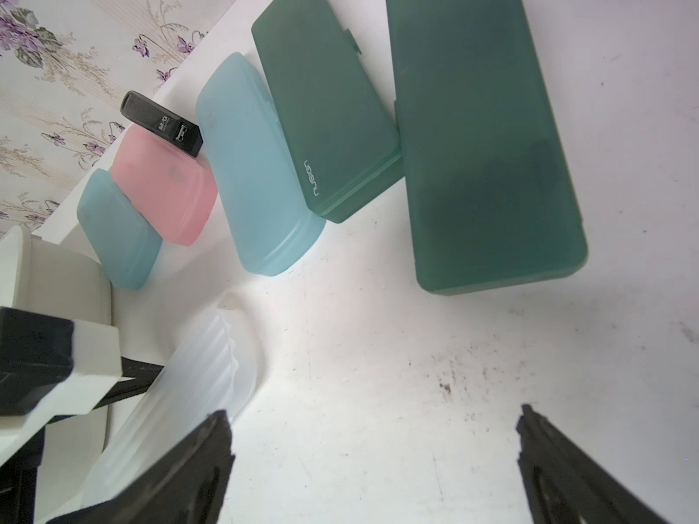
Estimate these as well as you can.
is the point at column 589, row 92 closer than 5 centimetres to the camera

no

is the point at column 642, row 489 closer than 5 centimetres to the camera

no

is the point at column 56, row 408 closer than 10 centimetres to the camera

no

is the point at column 693, row 499 closer than 20 centimetres to the camera

yes

is the point at column 53, row 200 closer than 100 centimetres to the camera

yes

is the point at column 581, row 128 closer than 20 centimetres to the camera

yes

